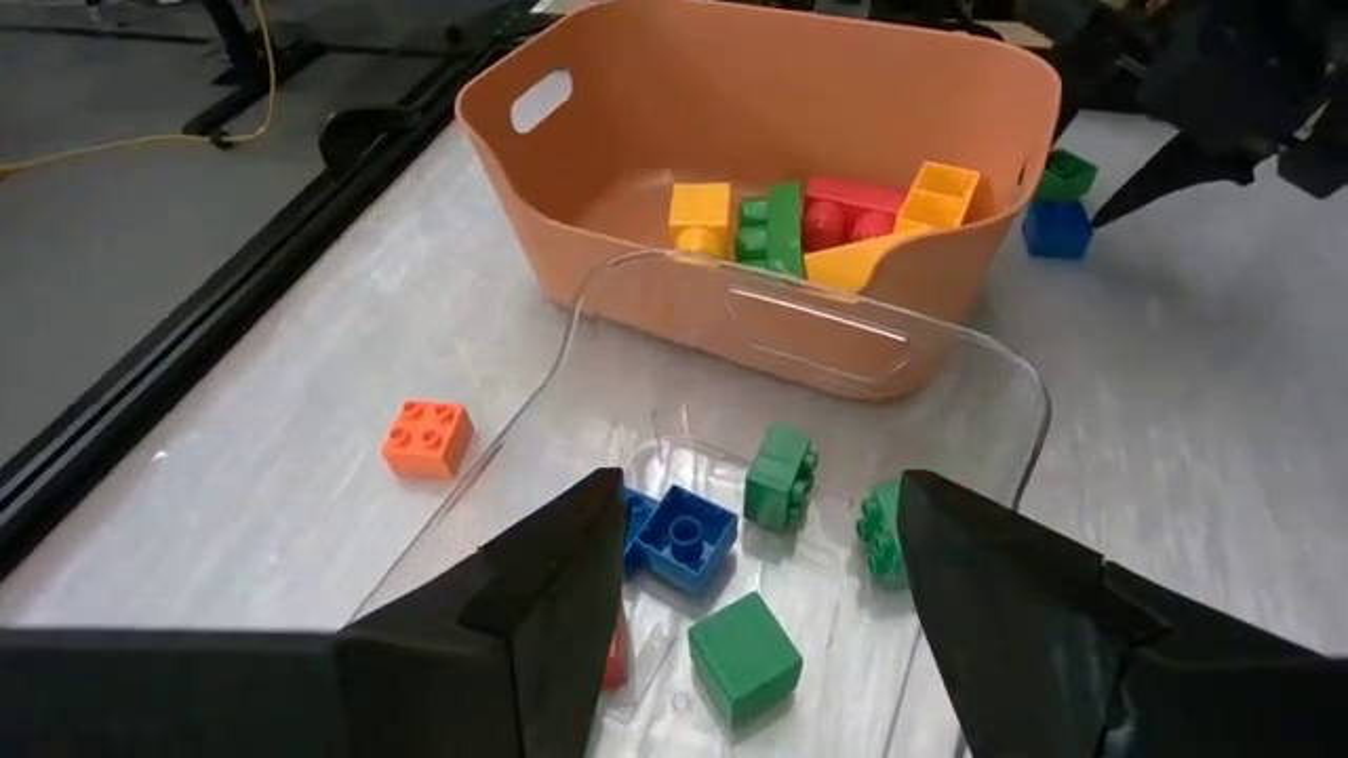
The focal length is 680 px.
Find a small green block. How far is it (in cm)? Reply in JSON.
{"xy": [746, 655], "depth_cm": 23.6}
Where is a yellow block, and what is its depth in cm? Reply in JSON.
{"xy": [700, 201], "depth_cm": 37.0}
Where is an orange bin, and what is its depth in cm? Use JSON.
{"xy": [662, 93], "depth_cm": 45.6}
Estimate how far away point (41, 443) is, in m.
0.350
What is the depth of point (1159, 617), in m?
0.061
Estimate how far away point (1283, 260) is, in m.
0.413
